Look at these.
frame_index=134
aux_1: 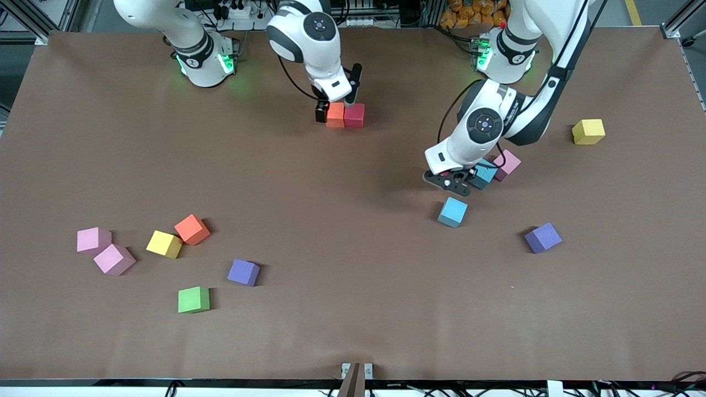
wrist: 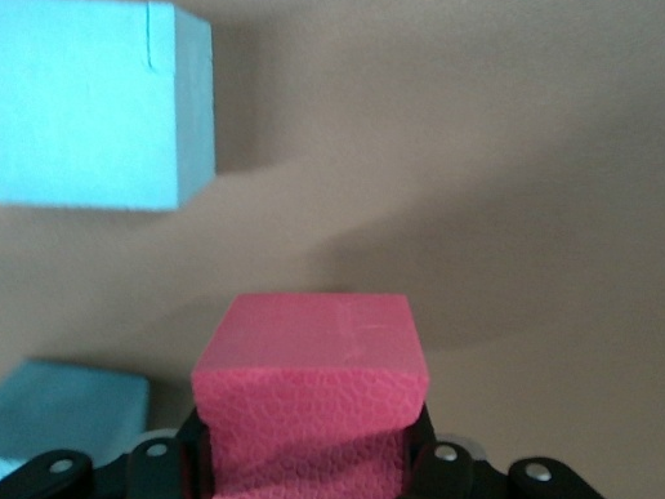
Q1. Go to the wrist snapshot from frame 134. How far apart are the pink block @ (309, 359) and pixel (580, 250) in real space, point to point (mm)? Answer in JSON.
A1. {"value_mm": 163}

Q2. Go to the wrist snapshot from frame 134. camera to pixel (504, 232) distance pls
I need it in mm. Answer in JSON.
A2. {"value_mm": 229}

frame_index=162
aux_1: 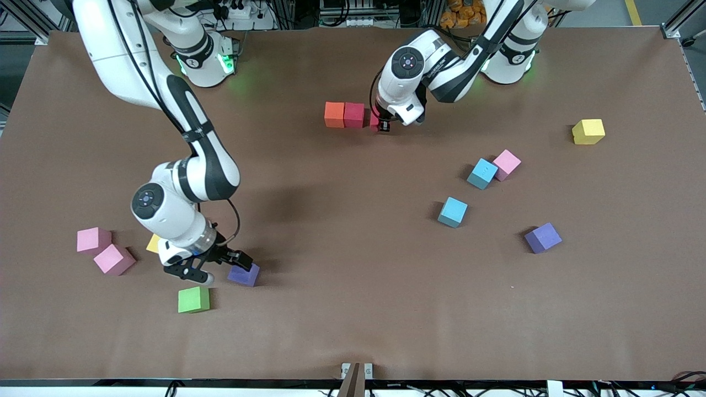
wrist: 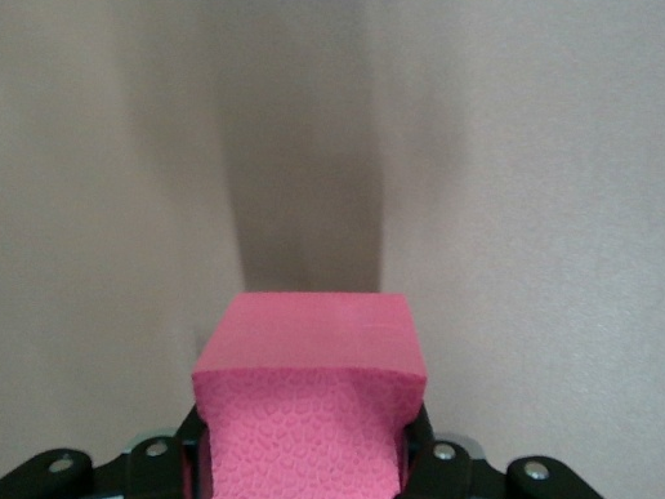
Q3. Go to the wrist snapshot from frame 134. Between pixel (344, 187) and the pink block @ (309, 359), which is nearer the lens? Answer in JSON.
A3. {"value": "pink block @ (309, 359)"}

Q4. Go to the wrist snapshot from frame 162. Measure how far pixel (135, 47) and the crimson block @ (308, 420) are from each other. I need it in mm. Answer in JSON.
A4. {"value_mm": 184}

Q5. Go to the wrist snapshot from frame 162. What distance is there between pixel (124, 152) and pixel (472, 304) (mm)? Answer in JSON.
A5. {"value_mm": 178}

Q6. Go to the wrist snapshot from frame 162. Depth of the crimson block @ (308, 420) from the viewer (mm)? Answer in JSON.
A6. {"value_mm": 131}

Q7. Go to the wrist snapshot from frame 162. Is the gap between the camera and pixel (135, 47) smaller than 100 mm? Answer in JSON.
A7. {"value": false}

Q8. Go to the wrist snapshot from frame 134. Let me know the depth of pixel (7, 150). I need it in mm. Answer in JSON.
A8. {"value_mm": 152}

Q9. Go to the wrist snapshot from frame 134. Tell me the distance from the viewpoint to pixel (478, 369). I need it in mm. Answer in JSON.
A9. {"value_mm": 251}

